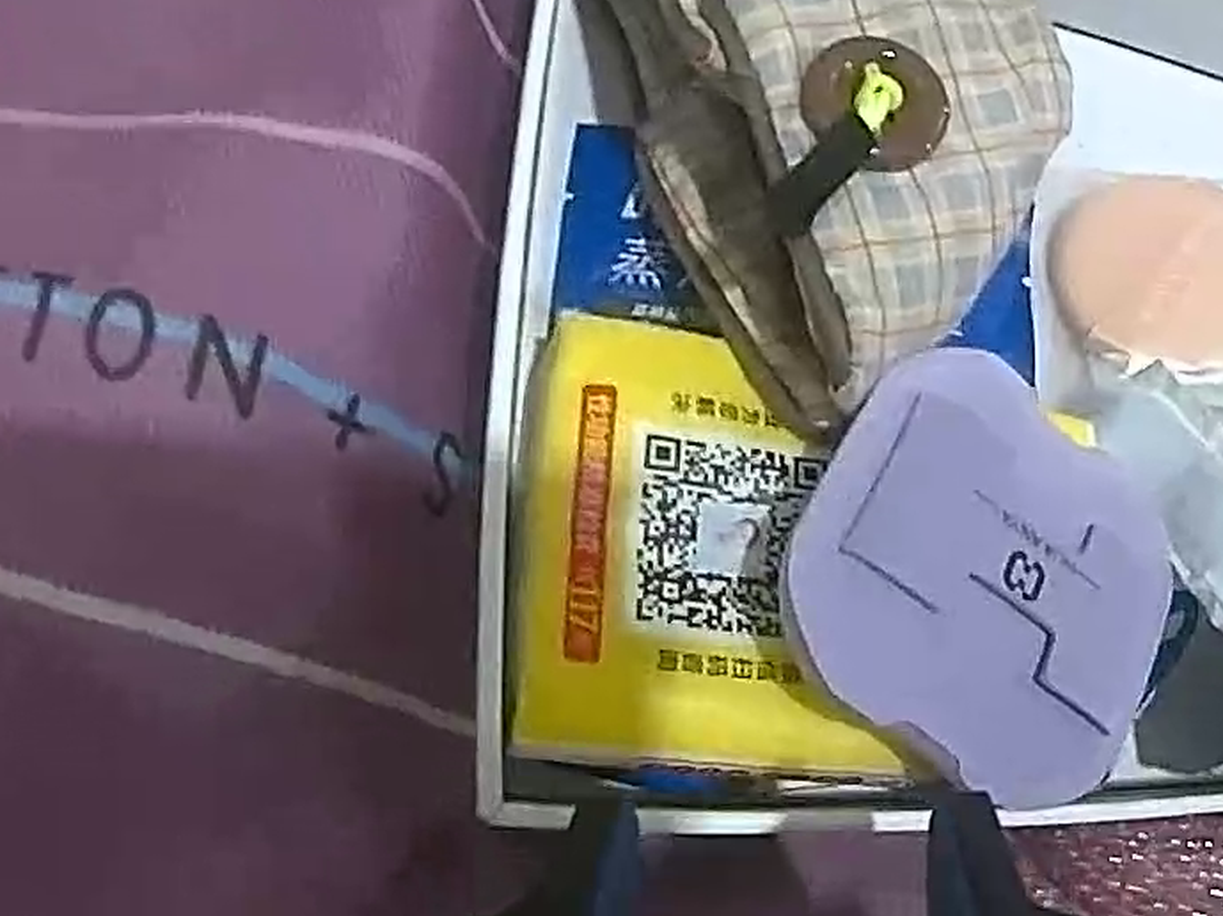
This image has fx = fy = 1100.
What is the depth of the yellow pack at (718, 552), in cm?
17.2
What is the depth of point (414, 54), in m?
0.166
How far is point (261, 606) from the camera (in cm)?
13.8
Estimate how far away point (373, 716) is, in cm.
14.6
